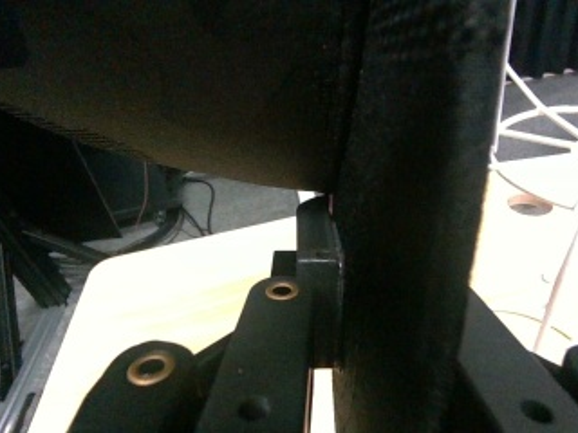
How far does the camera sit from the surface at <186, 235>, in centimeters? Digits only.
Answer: 156.6
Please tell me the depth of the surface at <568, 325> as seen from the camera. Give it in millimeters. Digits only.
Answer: 328
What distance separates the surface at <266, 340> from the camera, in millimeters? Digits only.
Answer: 64
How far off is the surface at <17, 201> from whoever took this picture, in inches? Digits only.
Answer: 49.1
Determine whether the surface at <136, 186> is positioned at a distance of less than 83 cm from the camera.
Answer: no
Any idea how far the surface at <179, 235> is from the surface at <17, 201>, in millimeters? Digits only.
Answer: 543
